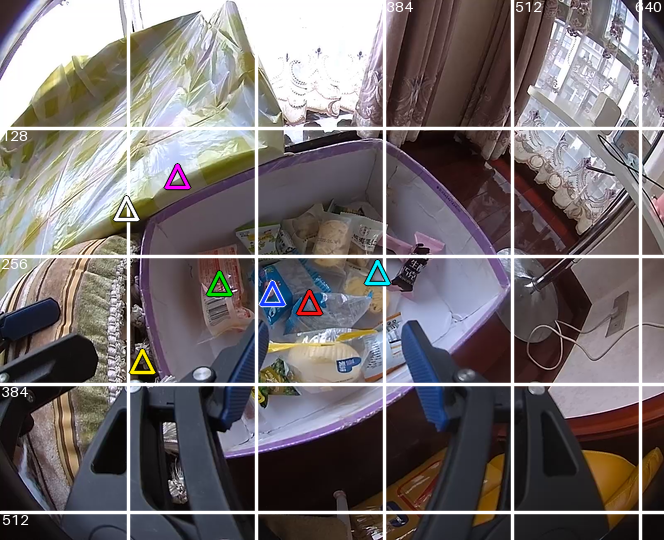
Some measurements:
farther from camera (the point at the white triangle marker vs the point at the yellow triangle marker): point at the white triangle marker
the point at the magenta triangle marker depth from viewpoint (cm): 21
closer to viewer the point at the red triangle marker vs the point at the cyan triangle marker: point at the red triangle marker
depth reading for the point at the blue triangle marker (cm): 26
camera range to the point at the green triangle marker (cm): 25
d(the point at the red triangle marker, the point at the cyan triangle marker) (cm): 13
